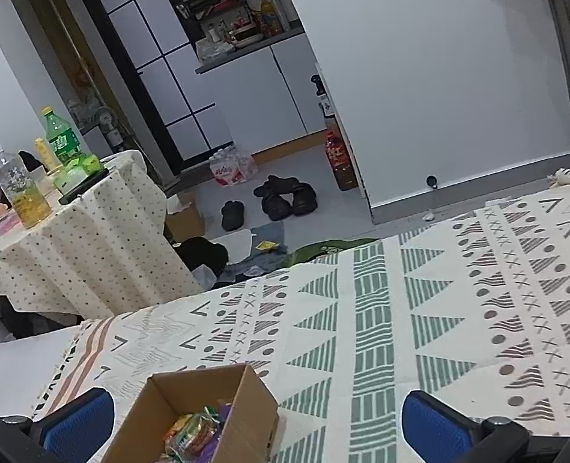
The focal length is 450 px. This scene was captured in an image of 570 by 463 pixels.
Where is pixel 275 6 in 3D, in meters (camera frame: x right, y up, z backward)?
(-0.046, 1.597, -2.893)

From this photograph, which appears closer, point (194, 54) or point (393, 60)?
point (393, 60)

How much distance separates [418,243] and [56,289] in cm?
88.5

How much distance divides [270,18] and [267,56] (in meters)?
0.483

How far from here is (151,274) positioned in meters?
1.171

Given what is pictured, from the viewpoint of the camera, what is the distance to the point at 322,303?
0.701 m

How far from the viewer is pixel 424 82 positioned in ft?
4.930

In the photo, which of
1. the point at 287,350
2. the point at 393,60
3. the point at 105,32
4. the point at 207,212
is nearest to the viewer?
the point at 287,350

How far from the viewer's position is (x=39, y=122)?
167.1 cm

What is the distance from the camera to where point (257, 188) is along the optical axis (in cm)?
247.9

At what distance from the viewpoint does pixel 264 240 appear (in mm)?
1995

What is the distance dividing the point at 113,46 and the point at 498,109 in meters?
2.841

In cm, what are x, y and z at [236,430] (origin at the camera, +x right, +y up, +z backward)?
(-4.7, -19.8, -41.4)

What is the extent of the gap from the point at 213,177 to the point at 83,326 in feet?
7.352

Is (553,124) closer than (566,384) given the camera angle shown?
No

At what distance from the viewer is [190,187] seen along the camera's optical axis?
3169 mm

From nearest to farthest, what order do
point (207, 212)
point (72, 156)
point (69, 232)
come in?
point (69, 232) → point (72, 156) → point (207, 212)

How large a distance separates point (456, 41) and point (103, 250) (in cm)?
133.4

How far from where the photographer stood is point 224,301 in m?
0.825

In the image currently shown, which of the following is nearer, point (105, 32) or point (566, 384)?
point (566, 384)

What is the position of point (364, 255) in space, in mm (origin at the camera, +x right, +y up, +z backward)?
(136, -40, -763)

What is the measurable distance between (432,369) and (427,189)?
4.323 ft

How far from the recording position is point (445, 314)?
0.562 m
